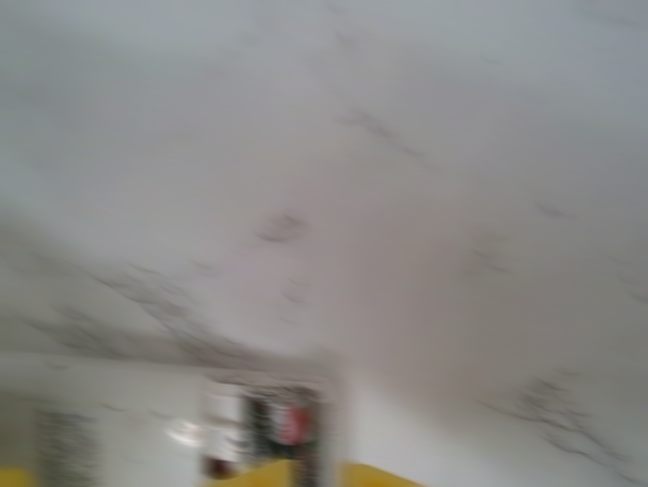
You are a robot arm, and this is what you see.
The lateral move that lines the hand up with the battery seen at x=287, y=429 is 0.8 centimeters left.
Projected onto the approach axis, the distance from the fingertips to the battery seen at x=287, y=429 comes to 3.5 centimeters.
